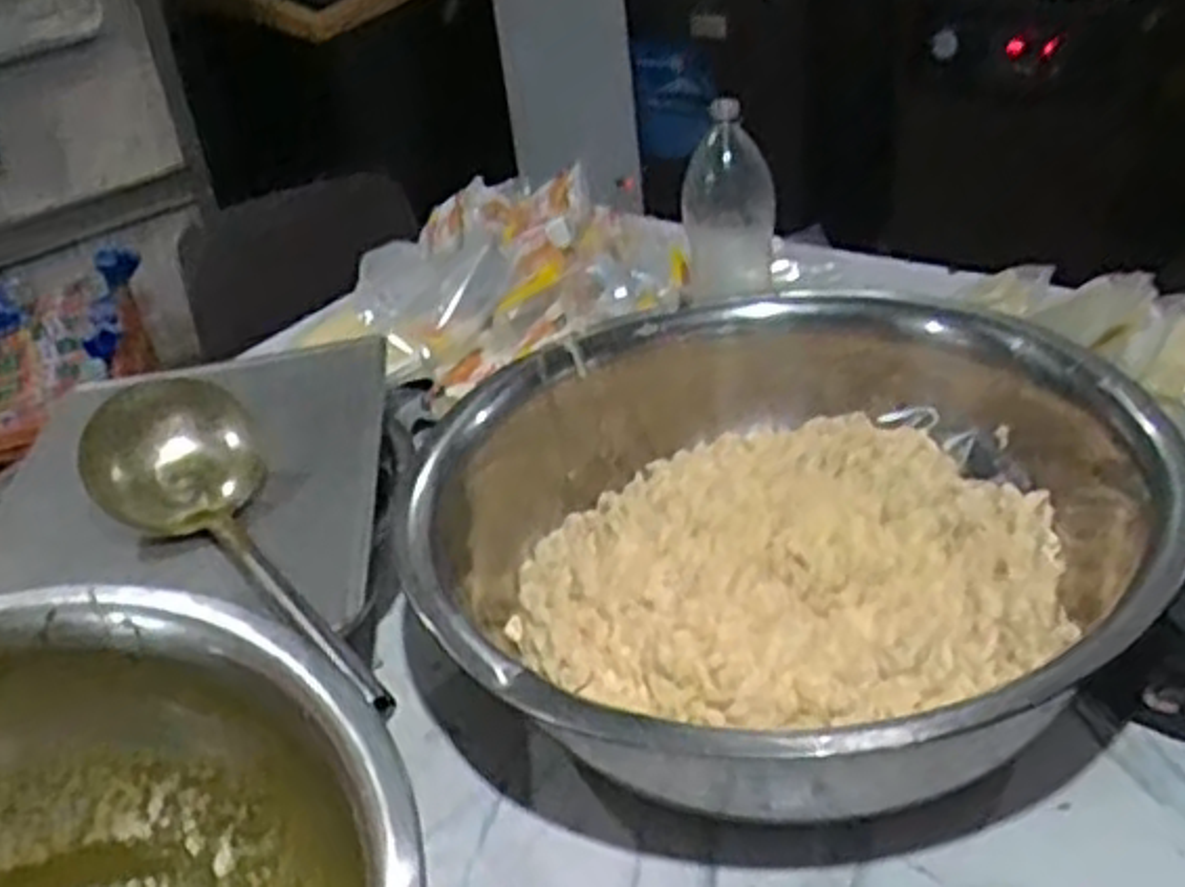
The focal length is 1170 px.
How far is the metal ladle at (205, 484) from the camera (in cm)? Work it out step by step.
Endpoints: (77, 469), (392, 697)
Actual size ≈ 28.0 cm
Apparent size = √((392 − 77)² + (697 − 469)²) = 389 px
Depth = focal length × actual size ÷ apparent size = 1170 × 28.0 ÷ 389 = 84.2 cm
